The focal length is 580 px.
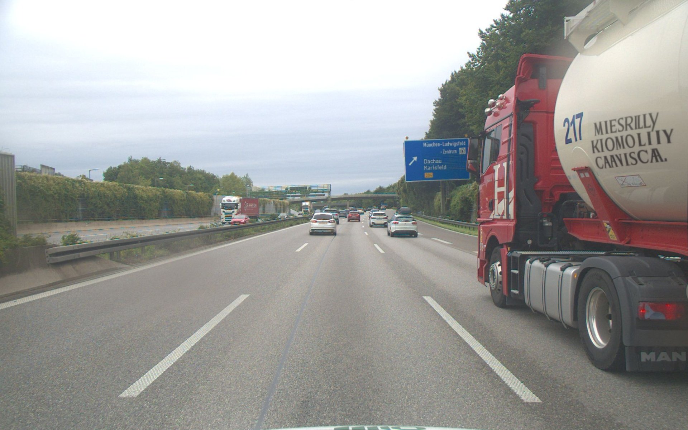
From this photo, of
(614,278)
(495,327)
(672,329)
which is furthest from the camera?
(495,327)

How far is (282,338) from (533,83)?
5000mm

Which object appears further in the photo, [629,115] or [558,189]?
[558,189]

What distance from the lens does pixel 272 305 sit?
956 cm

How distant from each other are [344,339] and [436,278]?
7198 mm

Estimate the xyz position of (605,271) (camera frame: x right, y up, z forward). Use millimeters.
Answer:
(2780, -617, 6292)

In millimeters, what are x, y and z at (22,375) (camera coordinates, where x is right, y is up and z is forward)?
(-3045, -1452, 5386)

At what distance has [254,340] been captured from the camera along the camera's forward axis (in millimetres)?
7077

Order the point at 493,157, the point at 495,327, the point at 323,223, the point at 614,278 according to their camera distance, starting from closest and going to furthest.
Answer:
the point at 614,278 → the point at 495,327 → the point at 493,157 → the point at 323,223

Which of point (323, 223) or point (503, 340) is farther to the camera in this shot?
point (323, 223)

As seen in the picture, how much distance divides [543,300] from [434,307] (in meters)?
2.18

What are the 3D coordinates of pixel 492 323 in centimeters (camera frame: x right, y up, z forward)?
(202, -152, 822)

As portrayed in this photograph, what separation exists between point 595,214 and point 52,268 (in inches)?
414

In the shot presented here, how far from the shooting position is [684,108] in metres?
4.55

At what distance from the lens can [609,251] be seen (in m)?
8.51

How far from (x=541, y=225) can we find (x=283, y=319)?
3.94 metres

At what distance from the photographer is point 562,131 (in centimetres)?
813

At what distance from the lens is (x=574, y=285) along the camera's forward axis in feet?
21.9

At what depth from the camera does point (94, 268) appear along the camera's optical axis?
13.8 metres

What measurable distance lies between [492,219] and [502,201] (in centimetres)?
65

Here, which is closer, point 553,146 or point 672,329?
point 672,329

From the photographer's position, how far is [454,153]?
7300 cm

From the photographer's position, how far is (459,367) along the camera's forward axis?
5.88 metres
